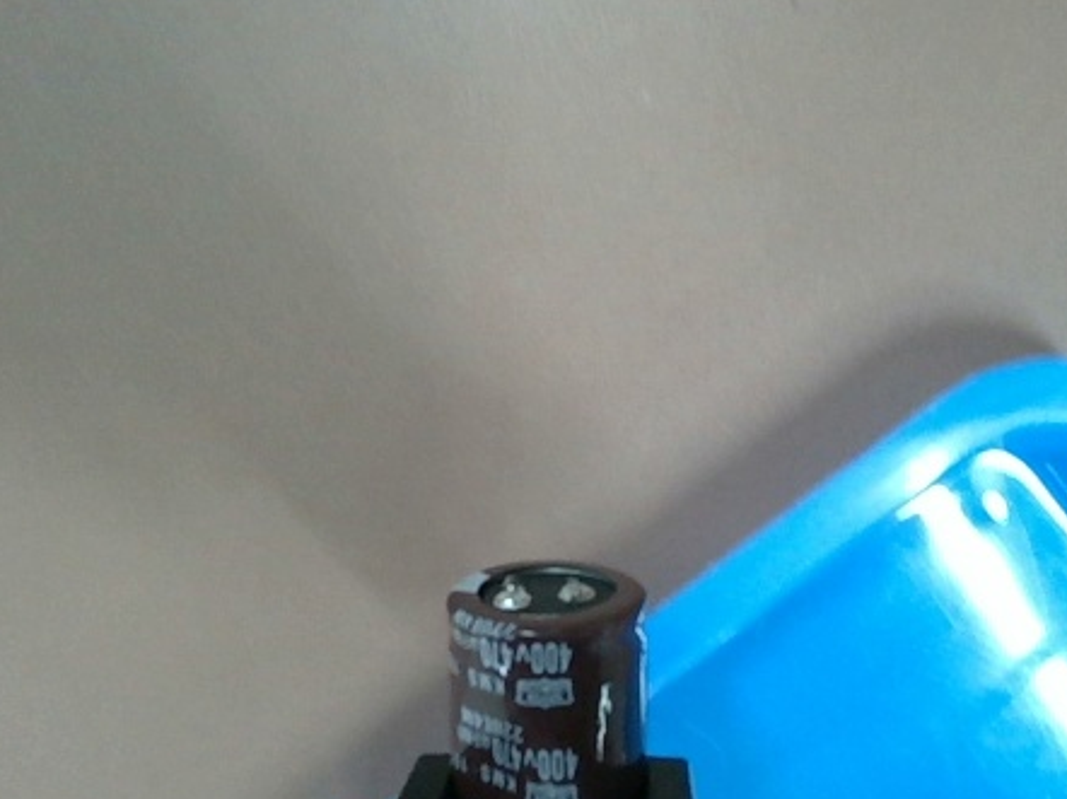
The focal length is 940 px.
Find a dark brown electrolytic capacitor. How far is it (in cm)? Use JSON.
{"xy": [544, 636], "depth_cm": 12.9}
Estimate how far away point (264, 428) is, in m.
0.238
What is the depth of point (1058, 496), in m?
0.227
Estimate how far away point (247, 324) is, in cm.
23.3
